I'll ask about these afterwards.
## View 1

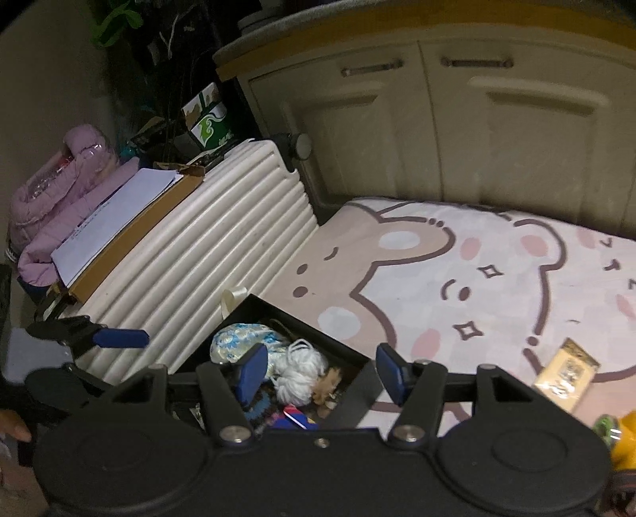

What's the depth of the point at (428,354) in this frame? 30.9 centimeters
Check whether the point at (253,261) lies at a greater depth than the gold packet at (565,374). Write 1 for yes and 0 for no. 1
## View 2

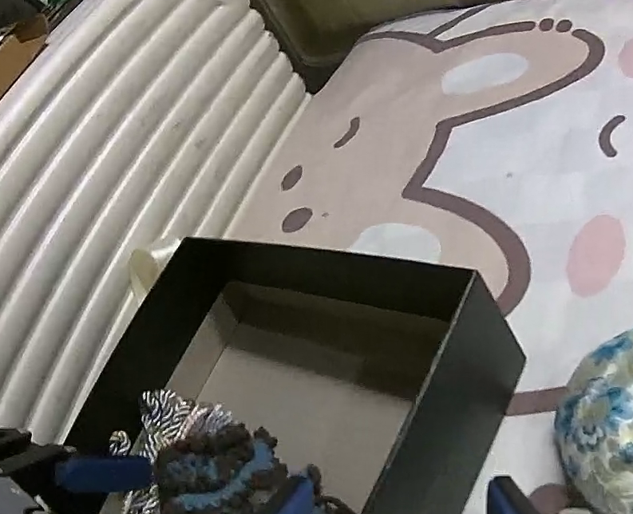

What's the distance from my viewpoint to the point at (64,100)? 34.4 centimeters
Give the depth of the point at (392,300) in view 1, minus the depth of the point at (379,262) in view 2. 13.1 centimeters
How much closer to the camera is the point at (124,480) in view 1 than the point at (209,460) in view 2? 22.6 centimeters
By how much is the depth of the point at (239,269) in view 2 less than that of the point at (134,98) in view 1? 35.5 centimeters
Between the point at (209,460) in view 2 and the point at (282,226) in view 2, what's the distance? 20.1 centimeters
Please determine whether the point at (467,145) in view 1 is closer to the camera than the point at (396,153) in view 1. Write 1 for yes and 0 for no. 1
